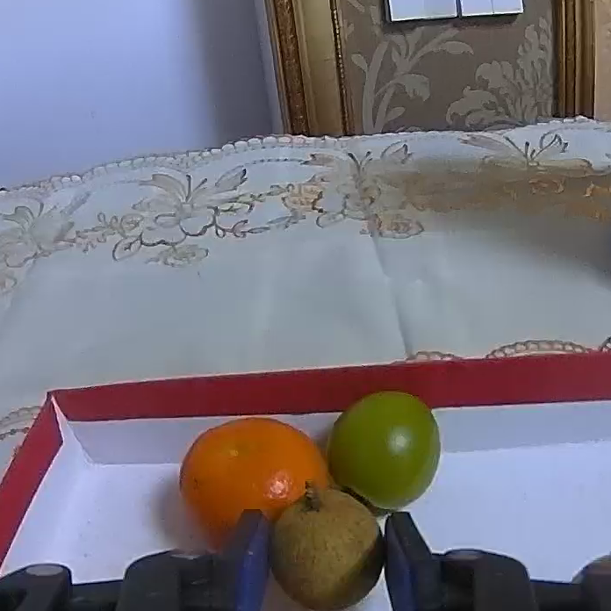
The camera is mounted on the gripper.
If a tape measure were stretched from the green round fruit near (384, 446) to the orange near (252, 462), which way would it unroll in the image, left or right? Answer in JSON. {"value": "left"}
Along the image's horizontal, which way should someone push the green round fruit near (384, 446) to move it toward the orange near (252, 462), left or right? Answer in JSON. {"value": "left"}
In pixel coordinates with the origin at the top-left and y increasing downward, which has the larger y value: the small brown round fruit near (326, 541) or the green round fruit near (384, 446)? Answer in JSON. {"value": "the small brown round fruit"}
